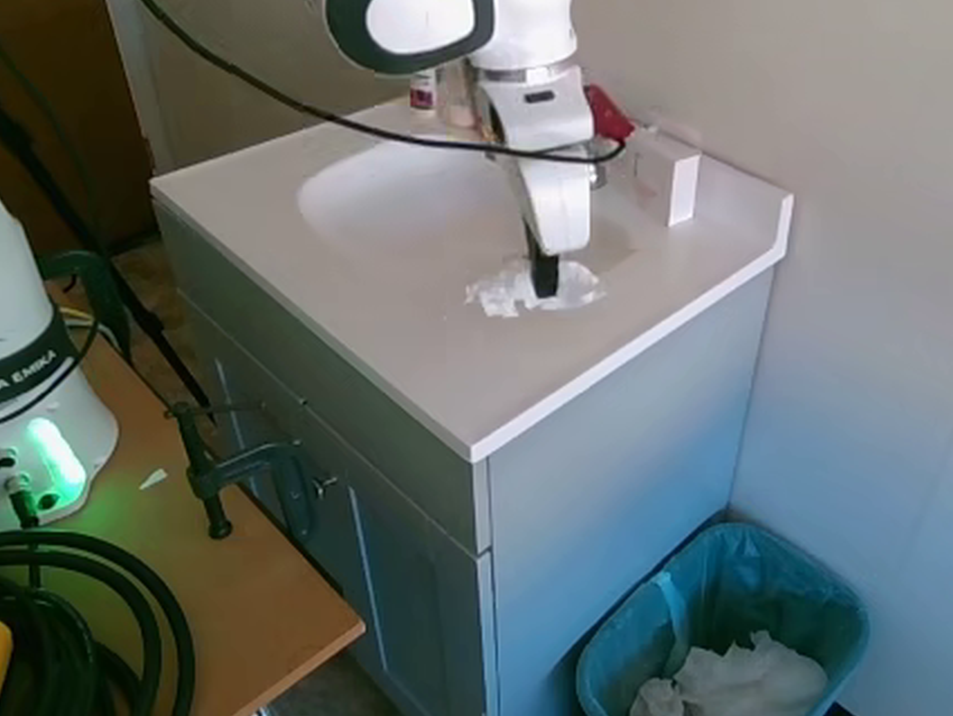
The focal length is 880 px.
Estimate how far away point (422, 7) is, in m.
0.571
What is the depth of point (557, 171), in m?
0.621
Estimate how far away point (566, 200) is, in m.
0.629
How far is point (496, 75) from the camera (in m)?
0.633
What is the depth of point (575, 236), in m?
0.644
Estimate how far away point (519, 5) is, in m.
0.604
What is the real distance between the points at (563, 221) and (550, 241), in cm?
1.8
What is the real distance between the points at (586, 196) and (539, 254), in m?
0.123
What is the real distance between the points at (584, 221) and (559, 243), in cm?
2.4
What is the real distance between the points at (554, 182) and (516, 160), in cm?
3.1
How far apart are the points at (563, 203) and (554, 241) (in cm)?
3.0
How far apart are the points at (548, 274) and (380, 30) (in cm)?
26.5
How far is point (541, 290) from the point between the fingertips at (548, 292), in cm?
1.4
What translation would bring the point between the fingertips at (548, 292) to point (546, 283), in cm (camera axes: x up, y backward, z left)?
0.8, 1.7, 0.1
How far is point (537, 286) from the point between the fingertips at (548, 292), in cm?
2.1
